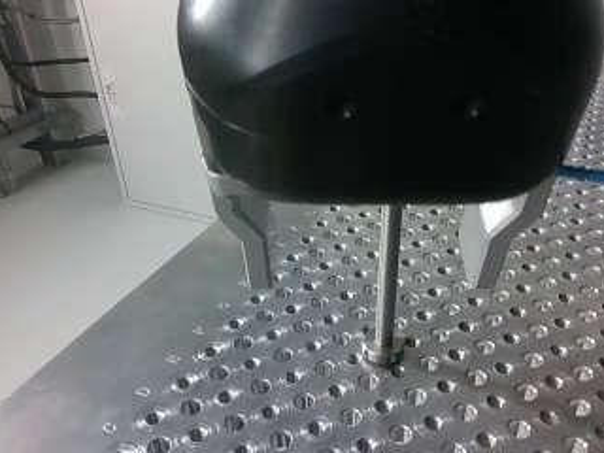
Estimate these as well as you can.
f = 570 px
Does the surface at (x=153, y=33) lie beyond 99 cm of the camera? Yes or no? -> Yes
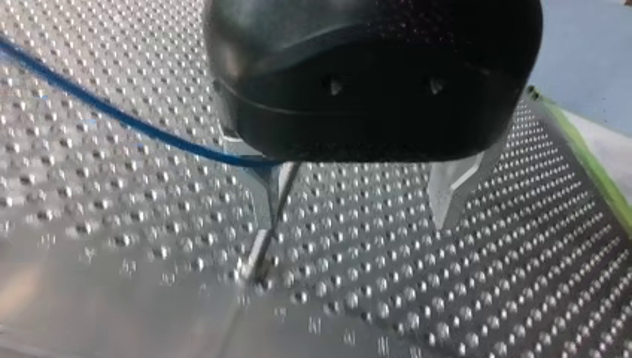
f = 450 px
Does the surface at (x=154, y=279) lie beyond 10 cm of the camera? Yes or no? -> Yes
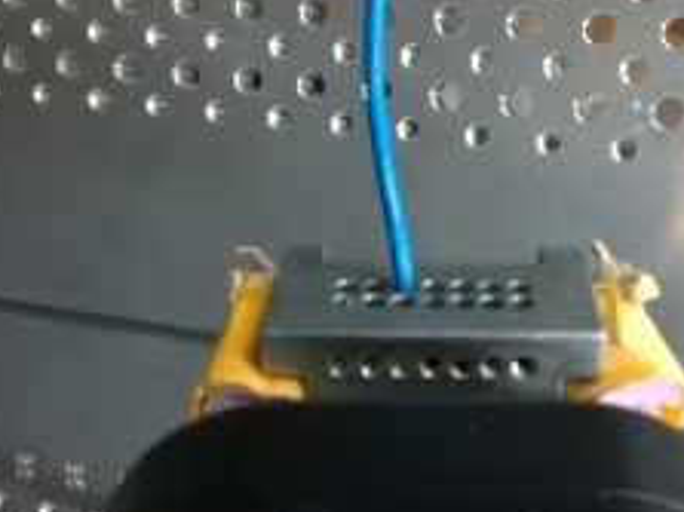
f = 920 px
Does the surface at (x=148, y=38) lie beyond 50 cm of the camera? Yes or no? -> No
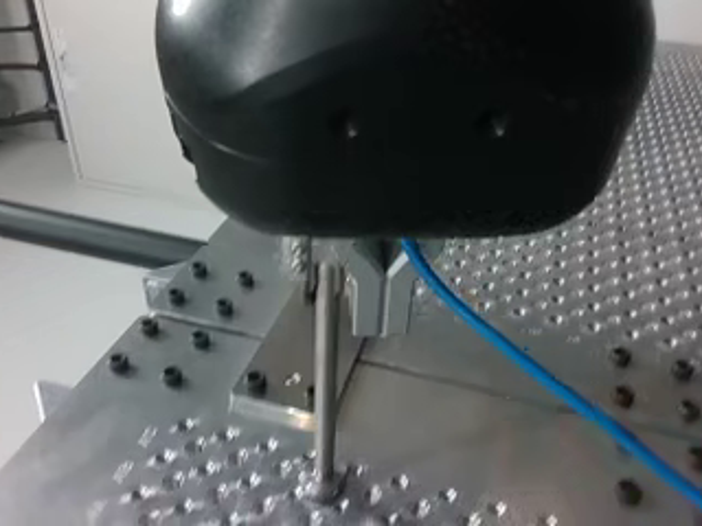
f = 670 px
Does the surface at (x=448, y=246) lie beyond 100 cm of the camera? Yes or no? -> No
